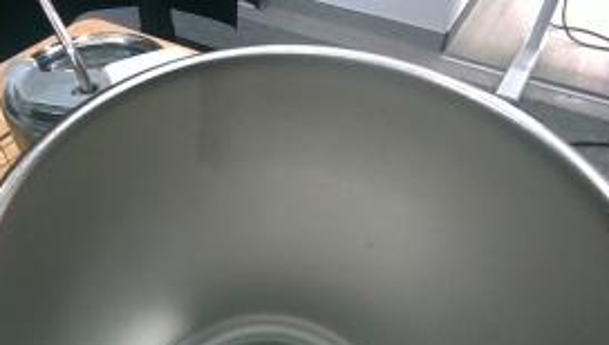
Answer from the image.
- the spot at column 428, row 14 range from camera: 5.9 feet
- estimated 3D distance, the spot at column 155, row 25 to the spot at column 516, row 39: 4.4 feet
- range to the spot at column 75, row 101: 0.8 feet
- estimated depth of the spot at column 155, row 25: 5.3 feet
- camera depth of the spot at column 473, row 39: 6.3 feet
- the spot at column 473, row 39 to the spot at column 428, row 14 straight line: 0.8 feet
